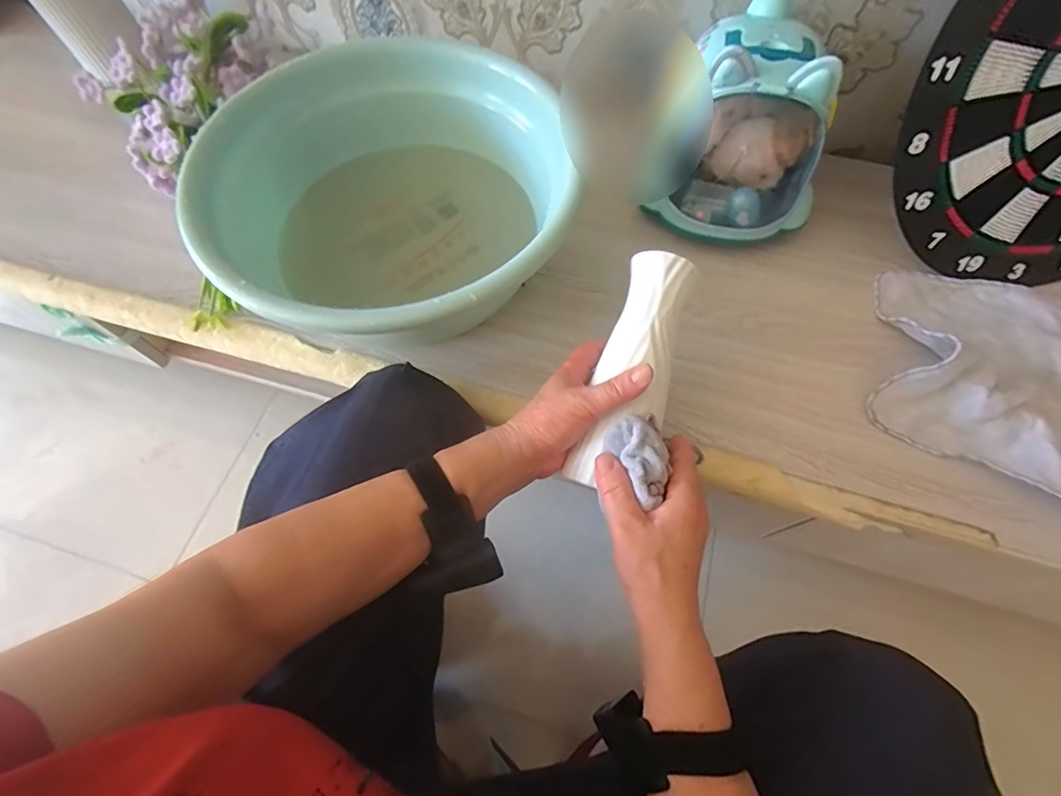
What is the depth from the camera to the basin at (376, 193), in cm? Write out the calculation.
Opposite edges: (174, 193), (581, 193)
True size across the view ~ 42.2 cm
Size in the image = 581 - 174 = 407 px
Focal length ~ 490 px
Depth = focal length * true size / size in the image = 490 * 42.2 / 407 = 50.8 cm
